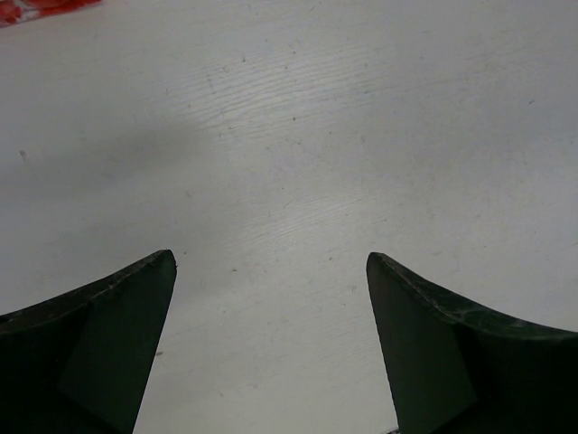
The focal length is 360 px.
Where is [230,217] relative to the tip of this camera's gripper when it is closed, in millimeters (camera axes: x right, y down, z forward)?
(-40, -19, 167)

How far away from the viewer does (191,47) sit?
0.276 metres

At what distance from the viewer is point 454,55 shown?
333 millimetres

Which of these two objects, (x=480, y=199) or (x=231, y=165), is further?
(x=480, y=199)

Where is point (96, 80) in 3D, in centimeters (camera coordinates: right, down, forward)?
(-14.0, -10.5, 26.5)

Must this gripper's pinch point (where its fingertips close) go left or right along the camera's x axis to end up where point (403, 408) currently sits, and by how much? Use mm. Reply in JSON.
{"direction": "right", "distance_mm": 41}

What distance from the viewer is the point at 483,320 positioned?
0.076 meters

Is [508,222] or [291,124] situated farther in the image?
[508,222]

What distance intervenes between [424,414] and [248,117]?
25.9cm

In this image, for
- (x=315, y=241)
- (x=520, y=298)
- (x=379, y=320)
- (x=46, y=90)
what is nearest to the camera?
(x=379, y=320)

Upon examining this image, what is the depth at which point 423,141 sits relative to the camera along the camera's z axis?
34.6cm

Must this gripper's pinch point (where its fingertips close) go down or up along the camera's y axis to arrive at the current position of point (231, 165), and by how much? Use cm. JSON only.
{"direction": "up", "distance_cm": 6.4}

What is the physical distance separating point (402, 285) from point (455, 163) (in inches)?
12.00

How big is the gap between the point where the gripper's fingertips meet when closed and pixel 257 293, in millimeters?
200

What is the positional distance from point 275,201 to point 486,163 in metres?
0.231

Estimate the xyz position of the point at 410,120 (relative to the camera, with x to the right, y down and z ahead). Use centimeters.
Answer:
(12.3, -9.5, 33.8)

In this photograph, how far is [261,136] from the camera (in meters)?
0.306

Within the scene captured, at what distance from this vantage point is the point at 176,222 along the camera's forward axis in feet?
1.004

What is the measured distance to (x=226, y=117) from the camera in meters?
0.295

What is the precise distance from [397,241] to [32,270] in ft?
1.095

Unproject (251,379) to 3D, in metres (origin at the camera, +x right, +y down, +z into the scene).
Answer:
(-0.032, 0.163, 0.364)

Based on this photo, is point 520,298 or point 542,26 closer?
point 542,26

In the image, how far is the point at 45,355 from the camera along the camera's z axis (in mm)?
70

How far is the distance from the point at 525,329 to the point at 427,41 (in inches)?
12.88

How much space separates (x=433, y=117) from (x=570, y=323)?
14.08 inches

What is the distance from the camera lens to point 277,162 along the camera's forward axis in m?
0.315

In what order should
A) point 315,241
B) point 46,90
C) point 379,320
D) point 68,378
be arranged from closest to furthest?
1. point 68,378
2. point 379,320
3. point 46,90
4. point 315,241
